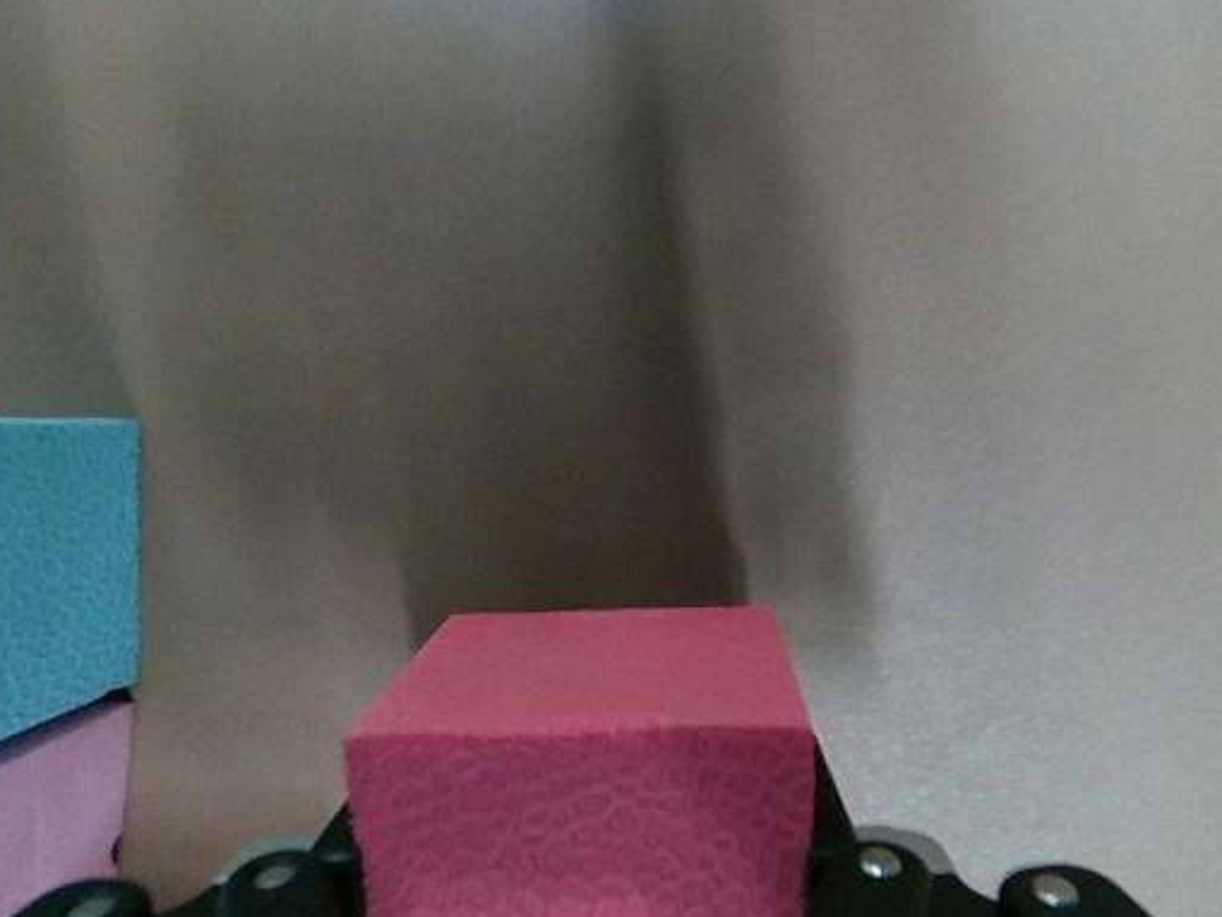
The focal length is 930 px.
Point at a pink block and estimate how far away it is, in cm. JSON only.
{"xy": [582, 786], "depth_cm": 11.3}
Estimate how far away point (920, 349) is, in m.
0.196
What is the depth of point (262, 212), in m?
0.208
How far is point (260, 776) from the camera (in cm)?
20.7
